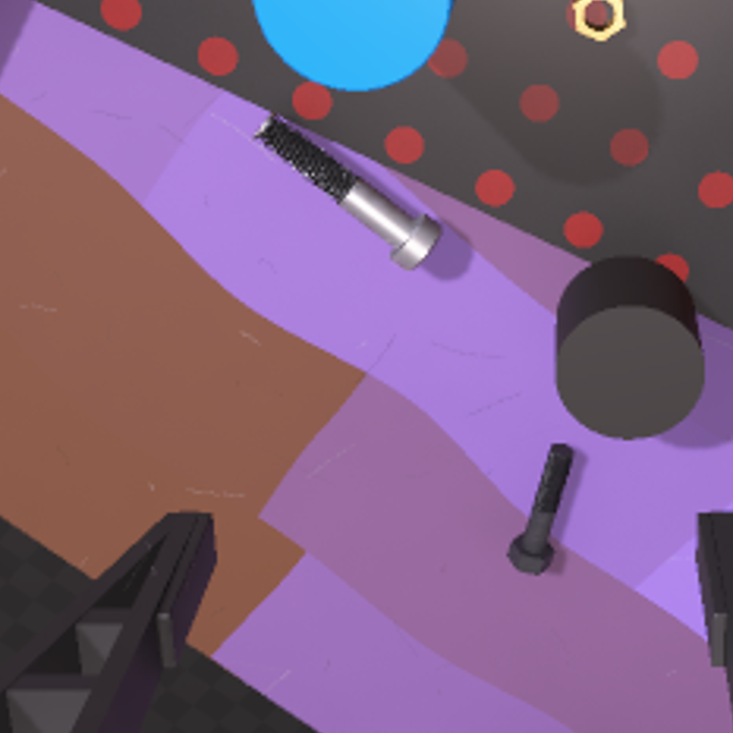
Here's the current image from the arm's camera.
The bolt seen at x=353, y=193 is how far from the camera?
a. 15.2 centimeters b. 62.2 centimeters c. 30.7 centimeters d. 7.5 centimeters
c
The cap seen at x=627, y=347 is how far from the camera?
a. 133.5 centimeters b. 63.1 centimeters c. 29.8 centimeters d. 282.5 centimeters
c
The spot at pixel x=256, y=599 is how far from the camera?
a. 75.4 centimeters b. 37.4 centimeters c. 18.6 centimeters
b
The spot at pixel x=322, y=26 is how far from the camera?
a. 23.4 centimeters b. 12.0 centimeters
a
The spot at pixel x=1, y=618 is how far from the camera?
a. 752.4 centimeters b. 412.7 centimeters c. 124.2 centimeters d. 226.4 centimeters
c
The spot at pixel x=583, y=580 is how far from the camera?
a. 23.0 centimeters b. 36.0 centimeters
b
